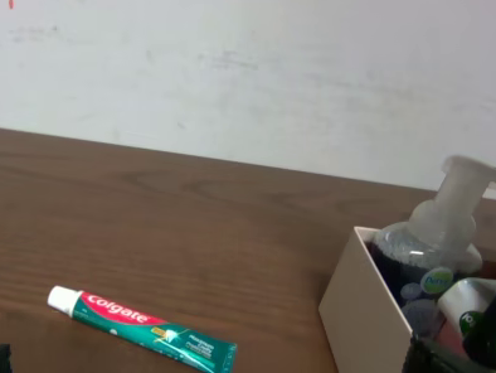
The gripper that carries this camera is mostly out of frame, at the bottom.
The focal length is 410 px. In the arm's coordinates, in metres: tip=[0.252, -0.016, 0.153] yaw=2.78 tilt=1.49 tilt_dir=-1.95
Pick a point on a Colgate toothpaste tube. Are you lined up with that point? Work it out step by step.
Colgate toothpaste tube: at (165, 337)
Going straight down, the gripper lands: below the picture
Offset right in the picture ≈ 0.006 m
Offset up in the picture ≈ 0.146 m
Picture right, in the arm's axes = (cos(yaw), sin(yaw)) = (cos(2.78), sin(2.78)) = (-0.935, 0.354)
Picture up, in the arm's axes = (-sin(yaw), cos(yaw)) = (-0.354, -0.935)
Move = offset right × picture right + offset up × picture up = 0.006 × (-0.935, 0.354) + 0.146 × (-0.354, -0.935) = (-0.057, -0.134) m
Target = tip + move = (0.252, -0.016) + (-0.057, -0.134) = (0.195, -0.150) m
Length of the move = √((-0.057)² + (-0.134)²) = 0.146 m
Lined up (within 0.02 m)? 0.146 ≥ 0.02, so no
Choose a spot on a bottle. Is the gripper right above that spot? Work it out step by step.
Bottle: at (426, 255)
Going straight down, the gripper lands: below the picture
Offset right in the picture ≈ 0.173 m
Offset up in the picture ≈ 0.166 m
Picture right, in the arm's axes = (cos(yaw), sin(yaw)) = (cos(2.78), sin(2.78)) = (-0.935, 0.354)
Picture up, in the arm's axes = (-sin(yaw), cos(yaw)) = (-0.354, -0.935)
Move = offset right × picture right + offset up × picture up = 0.173 × (-0.935, 0.354) + 0.166 × (-0.354, -0.935) = (-0.221, -0.094) m
Target = tip + move = (0.252, -0.016) + (-0.221, -0.094) = (0.031, -0.110) m
Length of the move = √((-0.221)² + (-0.094)²) = 0.240 m
Lined up (within 0.02 m)? 0.240 ≥ 0.02, so no
